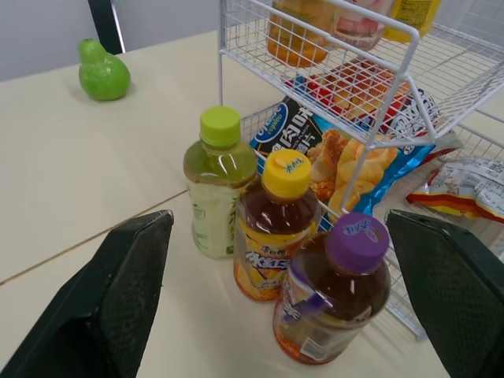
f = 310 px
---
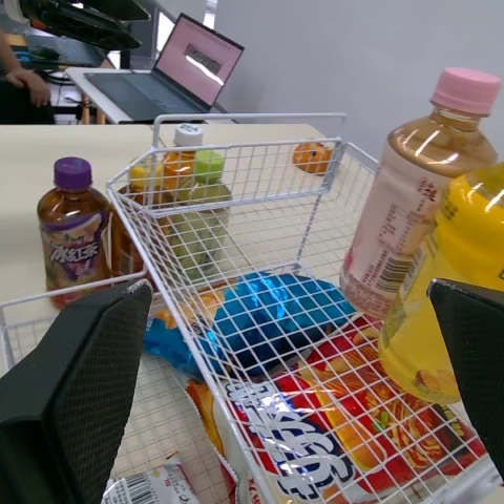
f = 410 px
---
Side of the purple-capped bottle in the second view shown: left.
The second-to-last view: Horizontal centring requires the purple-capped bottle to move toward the left.
